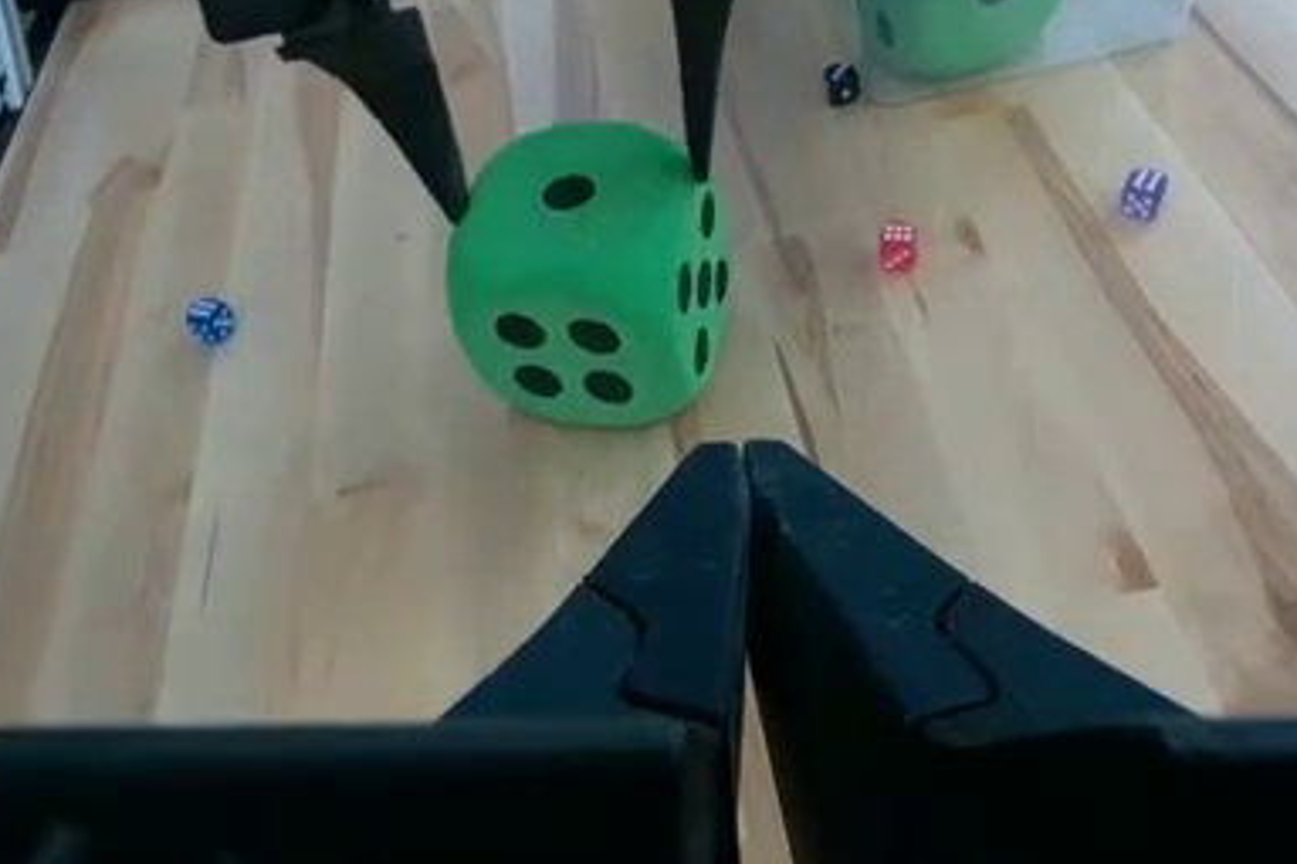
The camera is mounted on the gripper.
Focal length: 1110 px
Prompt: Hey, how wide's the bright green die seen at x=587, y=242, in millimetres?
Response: around 95 mm

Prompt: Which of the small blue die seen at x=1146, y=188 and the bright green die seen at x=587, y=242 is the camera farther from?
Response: the small blue die

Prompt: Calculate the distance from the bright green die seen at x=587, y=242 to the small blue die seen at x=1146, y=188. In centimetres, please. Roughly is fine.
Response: around 22 cm

